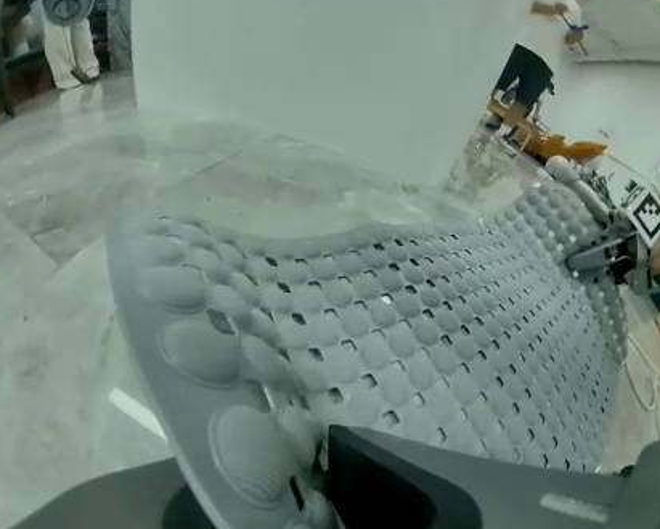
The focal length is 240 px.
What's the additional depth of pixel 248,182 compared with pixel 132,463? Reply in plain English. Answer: 214 mm, approximately.
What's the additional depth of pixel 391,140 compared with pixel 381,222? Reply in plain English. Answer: 99 mm, approximately.
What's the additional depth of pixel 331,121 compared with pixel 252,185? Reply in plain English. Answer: 109 mm, approximately.
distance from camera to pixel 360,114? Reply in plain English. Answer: It's 375 mm away.
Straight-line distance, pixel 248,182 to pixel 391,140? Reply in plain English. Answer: It comes to 242 mm.
